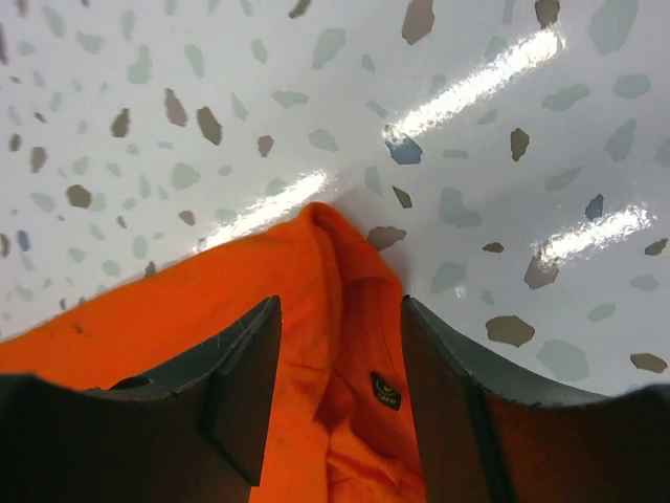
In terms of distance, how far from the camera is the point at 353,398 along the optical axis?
222 millimetres

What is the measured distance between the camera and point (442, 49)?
0.171 m

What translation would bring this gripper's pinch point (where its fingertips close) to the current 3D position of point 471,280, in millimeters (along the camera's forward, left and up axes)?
(43, -61, 7)

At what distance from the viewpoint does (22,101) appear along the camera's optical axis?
0.835ft

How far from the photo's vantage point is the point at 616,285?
0.173 metres

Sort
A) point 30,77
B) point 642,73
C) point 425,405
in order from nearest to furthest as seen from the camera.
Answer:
point 425,405 → point 642,73 → point 30,77

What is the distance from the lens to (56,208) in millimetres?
271

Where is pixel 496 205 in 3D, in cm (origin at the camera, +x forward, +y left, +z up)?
(18.0, -6.7, 2.3)

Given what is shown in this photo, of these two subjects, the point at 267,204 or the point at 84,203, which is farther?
the point at 84,203

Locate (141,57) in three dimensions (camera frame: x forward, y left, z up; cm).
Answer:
(21.8, 10.8, 10.8)

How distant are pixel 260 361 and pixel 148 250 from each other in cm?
17.6

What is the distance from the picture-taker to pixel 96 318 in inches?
10.98

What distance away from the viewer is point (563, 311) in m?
0.183

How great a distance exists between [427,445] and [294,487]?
0.588 feet

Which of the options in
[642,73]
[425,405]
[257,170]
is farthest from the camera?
[257,170]

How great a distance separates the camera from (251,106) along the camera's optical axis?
0.206 metres

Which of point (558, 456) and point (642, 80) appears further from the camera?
point (642, 80)

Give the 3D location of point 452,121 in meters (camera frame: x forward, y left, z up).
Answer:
(0.177, -0.047, 0.059)

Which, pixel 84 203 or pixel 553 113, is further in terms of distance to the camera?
pixel 84 203

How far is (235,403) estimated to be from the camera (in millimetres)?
88

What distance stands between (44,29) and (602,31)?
0.285 m

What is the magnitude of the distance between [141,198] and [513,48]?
0.211 m

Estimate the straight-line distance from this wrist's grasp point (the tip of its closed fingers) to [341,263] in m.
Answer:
0.058

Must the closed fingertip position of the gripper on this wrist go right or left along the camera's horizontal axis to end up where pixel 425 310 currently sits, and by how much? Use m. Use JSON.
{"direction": "right", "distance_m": 0.027}

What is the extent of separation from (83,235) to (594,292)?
29.6cm

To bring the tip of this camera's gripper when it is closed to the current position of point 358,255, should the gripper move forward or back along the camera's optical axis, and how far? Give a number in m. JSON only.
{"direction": "forward", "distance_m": 0.053}

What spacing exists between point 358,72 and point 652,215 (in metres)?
0.136
